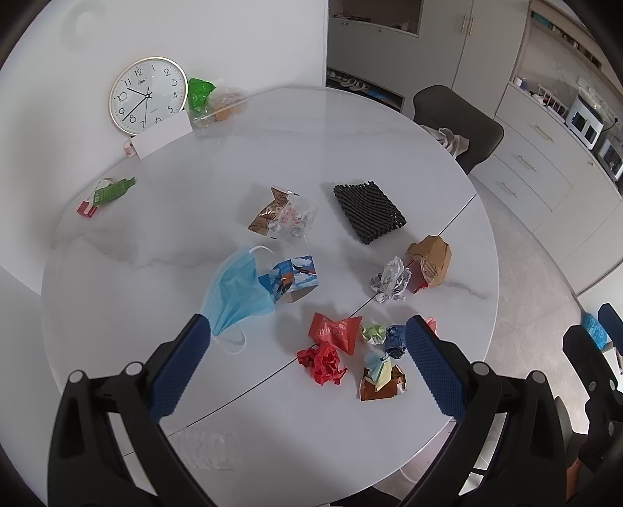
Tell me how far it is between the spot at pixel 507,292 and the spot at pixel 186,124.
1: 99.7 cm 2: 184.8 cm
2: 184.8 cm
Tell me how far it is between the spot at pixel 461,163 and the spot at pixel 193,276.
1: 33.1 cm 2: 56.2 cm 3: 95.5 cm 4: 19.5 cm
3: 95.5 cm
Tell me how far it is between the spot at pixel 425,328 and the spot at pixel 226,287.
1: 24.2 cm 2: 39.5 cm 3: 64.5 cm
1: 24.2 cm
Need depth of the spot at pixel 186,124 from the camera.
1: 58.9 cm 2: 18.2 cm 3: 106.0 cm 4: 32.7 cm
1: 58.9 cm
